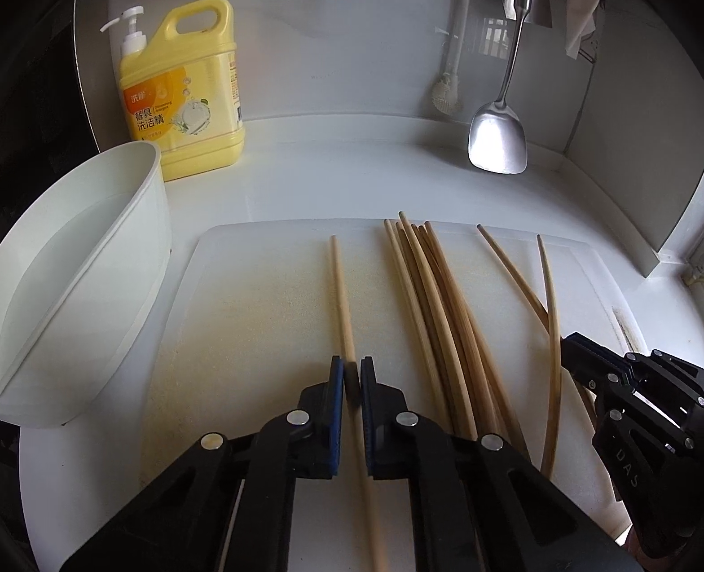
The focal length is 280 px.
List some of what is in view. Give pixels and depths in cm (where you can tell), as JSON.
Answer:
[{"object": "brush", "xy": [447, 95], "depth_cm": 29.2}, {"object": "white cutting board", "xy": [244, 310], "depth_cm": 15.1}, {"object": "yellow detergent bottle", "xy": [186, 90], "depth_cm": 19.4}, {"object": "steel spatula", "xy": [498, 140], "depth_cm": 27.9}, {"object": "single chopstick", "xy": [341, 283], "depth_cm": 16.4}, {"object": "white basin", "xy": [82, 266]}]

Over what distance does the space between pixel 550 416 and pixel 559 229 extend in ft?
0.787

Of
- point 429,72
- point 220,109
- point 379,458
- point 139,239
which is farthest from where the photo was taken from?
point 429,72

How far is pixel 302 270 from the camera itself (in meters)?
0.172

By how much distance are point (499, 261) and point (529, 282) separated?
0.029 m

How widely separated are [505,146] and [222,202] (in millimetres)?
342

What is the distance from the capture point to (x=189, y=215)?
0.225 metres

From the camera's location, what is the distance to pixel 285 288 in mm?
162

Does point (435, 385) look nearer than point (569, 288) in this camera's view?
Yes

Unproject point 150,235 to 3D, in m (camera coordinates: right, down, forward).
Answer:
(-0.126, -0.033, 0.137)

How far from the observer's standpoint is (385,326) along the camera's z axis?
5.83 inches

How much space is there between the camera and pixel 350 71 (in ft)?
0.913

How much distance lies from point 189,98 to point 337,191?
199 millimetres

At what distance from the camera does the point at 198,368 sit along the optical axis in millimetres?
126

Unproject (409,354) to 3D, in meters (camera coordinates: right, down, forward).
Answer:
(0.030, 0.035, 0.138)

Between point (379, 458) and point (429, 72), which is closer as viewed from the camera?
point (379, 458)

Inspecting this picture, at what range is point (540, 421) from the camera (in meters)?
0.112

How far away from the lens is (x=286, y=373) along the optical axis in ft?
0.422
